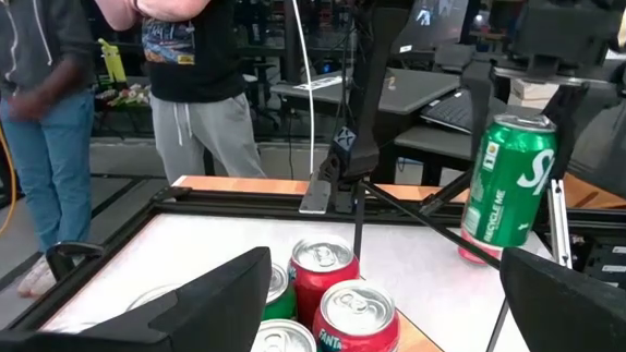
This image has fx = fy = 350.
**How far in the gripper's pointing direction does the red cans located at (342, 311) lie beyond the fingertips?
1: 16.1 centimetres 2: 11.1 centimetres**
2

**How much should the claw move across and up or down to aim at the red cans located at (342, 311)?
1: left by 1.6 centimetres, up by 10.4 centimetres 2: left by 1.6 centimetres, down by 10.4 centimetres**
2

